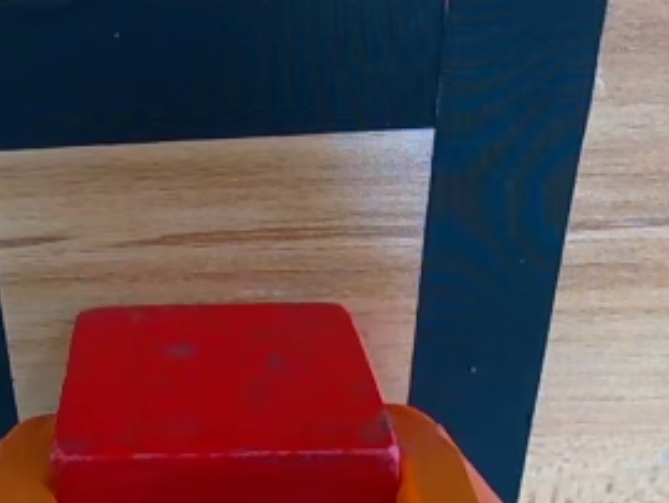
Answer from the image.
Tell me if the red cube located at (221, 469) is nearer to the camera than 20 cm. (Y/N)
Y

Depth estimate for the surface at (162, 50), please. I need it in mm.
130 mm

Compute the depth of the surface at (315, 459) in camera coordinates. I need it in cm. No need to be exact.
11 cm

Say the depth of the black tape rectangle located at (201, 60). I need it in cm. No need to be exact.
13 cm

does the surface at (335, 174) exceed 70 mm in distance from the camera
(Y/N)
Y

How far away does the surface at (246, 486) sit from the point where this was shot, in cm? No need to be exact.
11 cm

